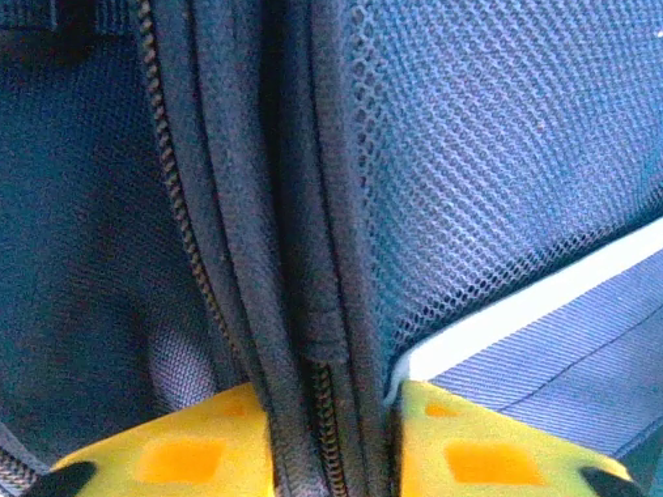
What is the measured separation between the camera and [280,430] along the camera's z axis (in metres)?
0.080

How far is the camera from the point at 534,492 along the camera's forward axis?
6.0 centimetres

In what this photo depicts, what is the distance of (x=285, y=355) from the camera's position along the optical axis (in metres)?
0.076

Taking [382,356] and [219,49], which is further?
[382,356]

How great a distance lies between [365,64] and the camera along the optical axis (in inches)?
2.66

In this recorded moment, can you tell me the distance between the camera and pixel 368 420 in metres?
0.081

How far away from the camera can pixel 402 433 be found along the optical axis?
76 millimetres

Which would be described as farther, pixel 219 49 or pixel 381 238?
pixel 381 238

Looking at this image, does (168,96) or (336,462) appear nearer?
(168,96)

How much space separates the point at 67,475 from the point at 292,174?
0.153 feet

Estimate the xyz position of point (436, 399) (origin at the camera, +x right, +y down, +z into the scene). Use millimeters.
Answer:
(17, 24, 83)

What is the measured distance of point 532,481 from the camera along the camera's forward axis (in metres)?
0.064

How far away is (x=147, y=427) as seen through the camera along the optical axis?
0.073 metres

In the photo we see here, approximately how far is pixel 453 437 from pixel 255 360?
0.099ft

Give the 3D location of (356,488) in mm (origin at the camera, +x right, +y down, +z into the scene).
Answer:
(4, 40, 86)
